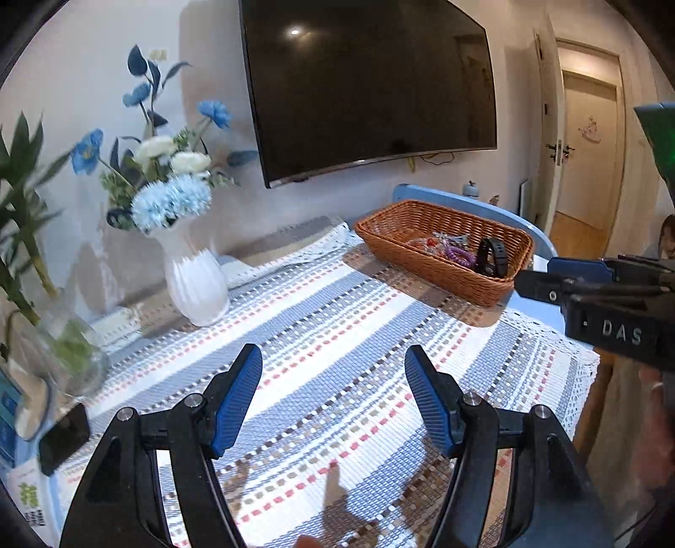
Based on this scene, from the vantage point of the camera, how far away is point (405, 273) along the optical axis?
0.419m

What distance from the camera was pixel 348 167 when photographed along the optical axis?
17.25 inches

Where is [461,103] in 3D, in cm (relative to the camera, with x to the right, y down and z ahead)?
(37.0, -52.5, 56.4)

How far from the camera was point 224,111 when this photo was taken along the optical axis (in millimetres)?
280

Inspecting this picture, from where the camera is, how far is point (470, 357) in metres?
0.268

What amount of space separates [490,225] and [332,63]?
0.399 m

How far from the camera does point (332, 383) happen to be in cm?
26.9

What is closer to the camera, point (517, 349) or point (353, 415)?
point (353, 415)

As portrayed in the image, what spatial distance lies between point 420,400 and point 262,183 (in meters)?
0.467

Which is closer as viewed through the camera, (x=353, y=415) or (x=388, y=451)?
(x=388, y=451)

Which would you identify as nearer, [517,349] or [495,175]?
[517,349]

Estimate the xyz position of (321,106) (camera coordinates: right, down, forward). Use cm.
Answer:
(-2.3, -28.7, 35.5)

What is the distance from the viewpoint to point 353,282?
1.362 feet

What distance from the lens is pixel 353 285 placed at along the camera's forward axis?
0.410m

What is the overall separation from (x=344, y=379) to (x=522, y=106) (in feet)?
6.650

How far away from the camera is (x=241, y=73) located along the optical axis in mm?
324

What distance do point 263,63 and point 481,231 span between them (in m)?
0.460
